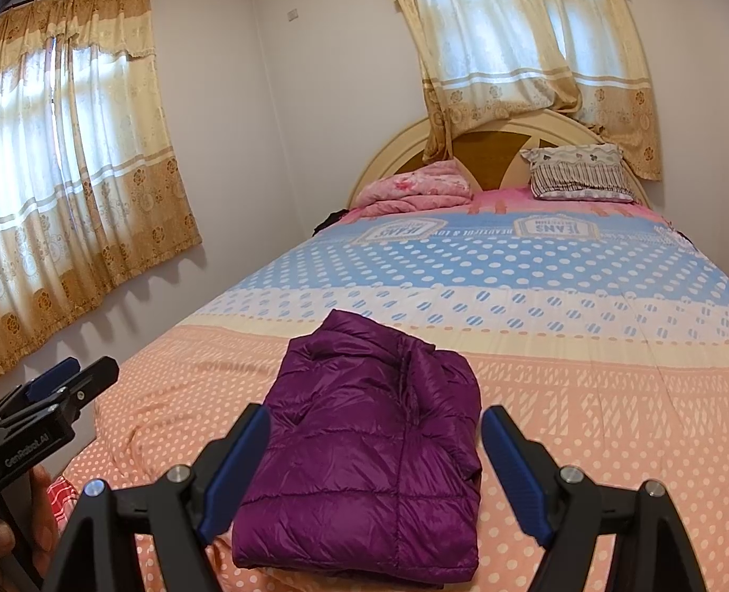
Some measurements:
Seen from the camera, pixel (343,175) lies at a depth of 2.2 meters.
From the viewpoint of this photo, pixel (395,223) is 1.3 meters away.
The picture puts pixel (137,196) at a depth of 1.3 meters.
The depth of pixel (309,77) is 1.9 meters.
